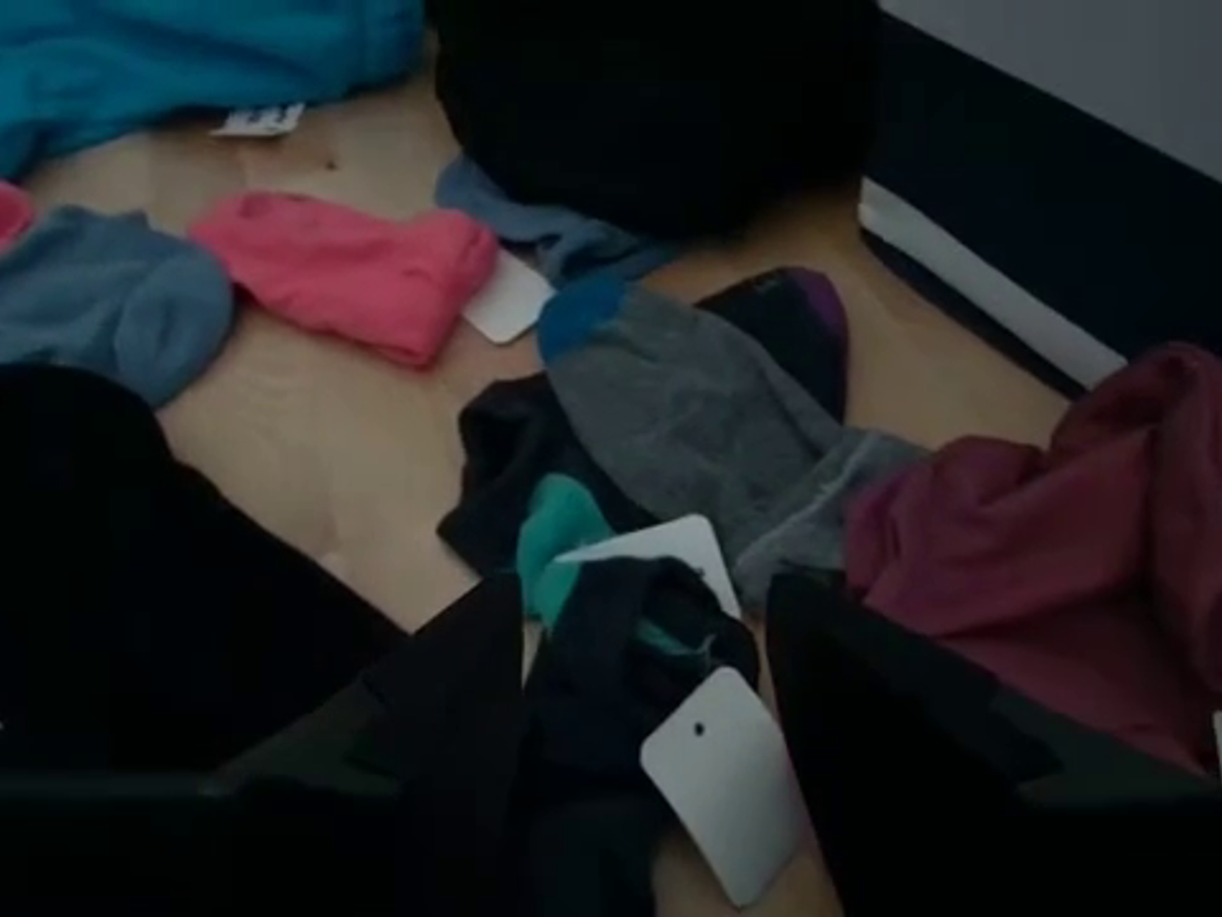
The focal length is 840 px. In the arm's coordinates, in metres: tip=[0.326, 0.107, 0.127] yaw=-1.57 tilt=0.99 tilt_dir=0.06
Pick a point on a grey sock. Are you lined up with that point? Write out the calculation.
Grey sock: pixel (701, 429)
Where the gripper would land if it went straight down: (652, 811)
Gap right in the picture: about 0.022 m
Gap up in the picture: about 0.117 m
Picture right, in the arm's axes = (cos(yaw), sin(yaw)) = (cos(-1.57), sin(-1.57)) = (0.001, -1.000)
Picture up, in the arm's axes = (-sin(yaw), cos(yaw)) = (1.000, 0.001)
Move = gap right * picture right + gap up * picture up = 0.022 * (0.001, -1.000) + 0.117 * (1.000, 0.001) = (0.117, -0.022) m
Target = tip + move = (0.326, 0.107) + (0.117, -0.022) = (0.443, 0.085) m
Distance to move = sqrt(0.117^2 + (-0.022)^2) = 0.119 m
Lined up (within 0.02 m)? 0.119 >= 0.02, so no
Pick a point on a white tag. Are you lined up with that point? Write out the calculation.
White tag: pixel (714, 752)
Where the gripper would land if it went straight down: (652, 811)
Gap right in the picture: about 0.016 m
Gap up in the picture: about 0.013 m
Picture right, in the arm's axes = (cos(yaw), sin(yaw)) = (cos(-1.57), sin(-1.57)) = (0.001, -1.000)
Picture up, in the arm's axes = (-sin(yaw), cos(yaw)) = (1.000, 0.001)
Move = gap right * picture right + gap up * picture up = 0.016 * (0.001, -1.000) + 0.013 * (1.000, 0.001) = (0.013, -0.016) m
Target = tip + move = (0.326, 0.107) + (0.013, -0.016) = (0.339, 0.091) m
Distance to move = sqrt(0.013^2 + (-0.016)^2) = 0.021 m
Lined up (within 0.02 m)? 0.021 >= 0.02, so no
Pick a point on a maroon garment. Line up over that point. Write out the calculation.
Maroon garment: pixel (1136, 561)
Where the gripper would land if it went straight down: (652, 811)
Gap right in the picture: about 0.132 m
Gap up in the picture: about 0.059 m
Picture right, in the arm's axes = (cos(yaw), sin(yaw)) = (cos(-1.57), sin(-1.57)) = (0.001, -1.000)
Picture up, in the arm's axes = (-sin(yaw), cos(yaw)) = (1.000, 0.001)
Move = gap right * picture right + gap up * picture up = 0.132 * (0.001, -1.000) + 0.059 * (1.000, 0.001) = (0.059, -0.132) m
Target = tip + move = (0.326, 0.107) + (0.059, -0.132) = (0.385, -0.025) m
Distance to move = sqrt(0.059^2 + (-0.132)^2) = 0.145 m
Lined up before moving (within 0.02 m)? 0.145 >= 0.02, so no
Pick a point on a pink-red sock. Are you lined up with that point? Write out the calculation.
Pink-red sock: pixel (367, 278)
Where the gripper would land if it went straight down: (652, 811)
Gap right in the picture: about -0.097 m
Gap up in the picture: about 0.193 m
Picture right, in the arm's axes = (cos(yaw), sin(yaw)) = (cos(-1.57), sin(-1.57)) = (0.001, -1.000)
Picture up, in the arm's axes = (-sin(yaw), cos(yaw)) = (1.000, 0.001)
Move = gap right * picture right + gap up * picture up = -0.097 * (0.001, -1.000) + 0.193 * (1.000, 0.001) = (0.193, 0.097) m
Target = tip + move = (0.326, 0.107) + (0.193, 0.097) = (0.519, 0.204) m
Distance to move = sqrt(0.193^2 + 0.097^2) = 0.216 m
Lined up (within 0.02 m)? 0.216 >= 0.02, so no
